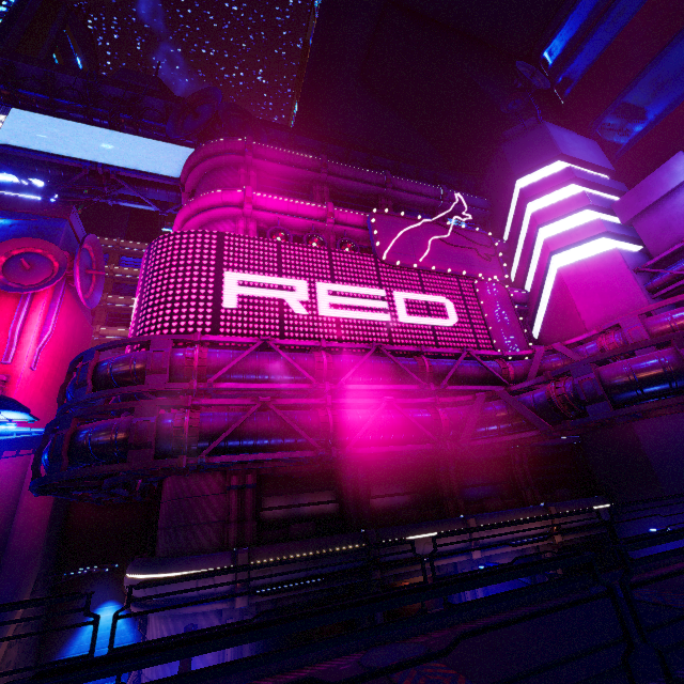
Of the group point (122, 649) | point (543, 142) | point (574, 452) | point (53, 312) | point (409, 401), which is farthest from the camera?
point (543, 142)

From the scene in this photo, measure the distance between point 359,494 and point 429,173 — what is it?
114ft

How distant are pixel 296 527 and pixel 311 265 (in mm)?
12491

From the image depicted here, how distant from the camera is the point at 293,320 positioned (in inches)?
648

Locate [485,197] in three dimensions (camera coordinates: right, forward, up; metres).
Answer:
(12.41, 29.53, 12.50)

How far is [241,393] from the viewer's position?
13625mm

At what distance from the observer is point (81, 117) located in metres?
27.5

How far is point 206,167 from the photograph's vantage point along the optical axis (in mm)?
22297

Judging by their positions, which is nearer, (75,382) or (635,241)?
(75,382)

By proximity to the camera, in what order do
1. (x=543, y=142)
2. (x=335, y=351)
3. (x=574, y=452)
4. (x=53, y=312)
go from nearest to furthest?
(x=335, y=351), (x=574, y=452), (x=53, y=312), (x=543, y=142)

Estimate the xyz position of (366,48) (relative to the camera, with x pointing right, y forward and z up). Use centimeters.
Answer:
(313, 4453, 3820)

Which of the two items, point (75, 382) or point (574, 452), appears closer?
point (75, 382)

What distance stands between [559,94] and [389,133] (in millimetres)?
25568

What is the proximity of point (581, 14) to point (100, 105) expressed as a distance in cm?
4587

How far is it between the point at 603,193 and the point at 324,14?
44733mm

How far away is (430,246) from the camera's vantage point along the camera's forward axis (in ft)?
73.4

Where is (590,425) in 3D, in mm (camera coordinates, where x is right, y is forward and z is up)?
(9769, 13445, -3298)

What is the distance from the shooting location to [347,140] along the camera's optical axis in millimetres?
55438

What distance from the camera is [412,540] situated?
659 centimetres

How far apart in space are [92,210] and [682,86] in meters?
76.6

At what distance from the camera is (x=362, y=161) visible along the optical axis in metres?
35.4

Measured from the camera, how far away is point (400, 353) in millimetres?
17719

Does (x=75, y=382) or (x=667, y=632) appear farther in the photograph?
(x=75, y=382)
